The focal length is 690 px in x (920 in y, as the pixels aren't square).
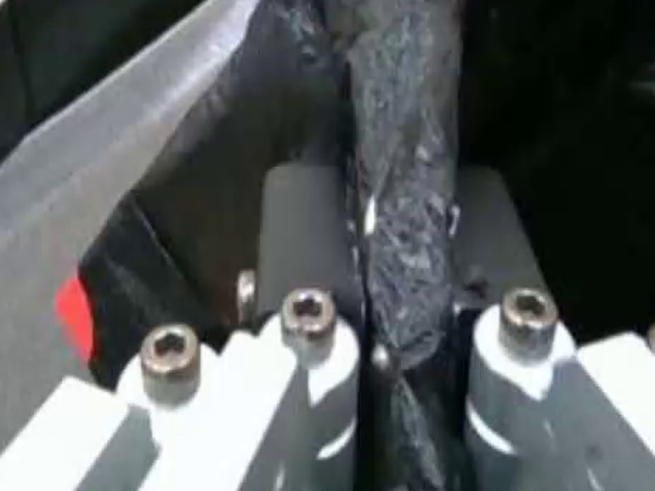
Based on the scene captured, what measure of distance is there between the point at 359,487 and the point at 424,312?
0.02 m

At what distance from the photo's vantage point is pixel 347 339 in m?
0.10

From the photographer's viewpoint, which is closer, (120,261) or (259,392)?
(259,392)

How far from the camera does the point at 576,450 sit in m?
0.08

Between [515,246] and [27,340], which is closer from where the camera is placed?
[515,246]

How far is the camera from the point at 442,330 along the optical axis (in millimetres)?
97

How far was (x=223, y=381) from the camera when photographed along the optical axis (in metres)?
0.08

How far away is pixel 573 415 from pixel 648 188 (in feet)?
0.49

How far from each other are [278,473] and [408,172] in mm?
40

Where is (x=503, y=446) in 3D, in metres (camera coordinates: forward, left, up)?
(0.093, -0.023, -0.019)

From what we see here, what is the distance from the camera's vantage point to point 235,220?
161 mm

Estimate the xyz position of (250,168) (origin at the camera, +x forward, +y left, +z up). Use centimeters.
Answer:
(15.4, 1.7, 1.3)

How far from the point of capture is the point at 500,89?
0.18 metres

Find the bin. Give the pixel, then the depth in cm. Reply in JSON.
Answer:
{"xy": [403, 114], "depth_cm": 10.9}

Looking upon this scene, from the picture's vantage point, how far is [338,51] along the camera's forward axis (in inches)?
5.09

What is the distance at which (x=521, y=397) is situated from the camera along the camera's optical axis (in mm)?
89

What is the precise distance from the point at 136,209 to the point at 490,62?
0.10 m

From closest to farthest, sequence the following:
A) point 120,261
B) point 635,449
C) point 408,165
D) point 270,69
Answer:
point 635,449, point 408,165, point 270,69, point 120,261
